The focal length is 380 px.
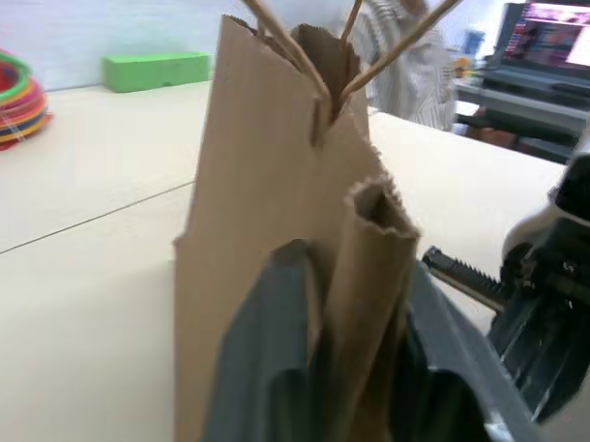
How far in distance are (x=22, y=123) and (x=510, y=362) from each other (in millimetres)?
523

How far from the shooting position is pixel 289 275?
73mm

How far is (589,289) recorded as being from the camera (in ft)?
0.498

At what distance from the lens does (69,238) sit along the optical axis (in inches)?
11.96

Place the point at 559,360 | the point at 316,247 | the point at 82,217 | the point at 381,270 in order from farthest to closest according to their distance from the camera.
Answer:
the point at 82,217 → the point at 559,360 → the point at 316,247 → the point at 381,270

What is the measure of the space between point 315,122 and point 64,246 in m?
0.280

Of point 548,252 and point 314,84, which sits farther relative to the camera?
point 548,252

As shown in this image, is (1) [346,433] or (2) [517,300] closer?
(1) [346,433]

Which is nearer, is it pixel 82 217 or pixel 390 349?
pixel 390 349

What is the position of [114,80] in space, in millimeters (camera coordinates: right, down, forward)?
(-314, -244, 653)

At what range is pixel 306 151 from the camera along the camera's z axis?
0.094 meters

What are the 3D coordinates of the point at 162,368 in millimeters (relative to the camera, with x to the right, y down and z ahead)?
(-75, 83, 212)

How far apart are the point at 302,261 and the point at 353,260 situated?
0.018 m

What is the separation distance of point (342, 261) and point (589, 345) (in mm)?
137

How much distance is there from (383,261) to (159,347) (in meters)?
0.200

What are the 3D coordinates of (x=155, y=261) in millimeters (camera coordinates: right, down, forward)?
(-108, 32, 292)

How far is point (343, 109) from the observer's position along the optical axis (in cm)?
8.9

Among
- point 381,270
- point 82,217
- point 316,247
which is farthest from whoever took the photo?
point 82,217

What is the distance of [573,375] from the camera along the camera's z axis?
0.135 m

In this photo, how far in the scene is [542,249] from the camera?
0.160m

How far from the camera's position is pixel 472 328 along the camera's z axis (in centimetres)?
6.6

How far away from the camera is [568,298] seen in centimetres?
15.7

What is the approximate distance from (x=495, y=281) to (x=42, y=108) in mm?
525
